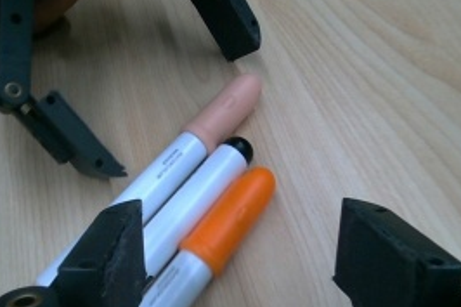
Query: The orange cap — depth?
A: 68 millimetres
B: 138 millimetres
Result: B
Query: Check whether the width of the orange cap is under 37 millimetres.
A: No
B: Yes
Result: B
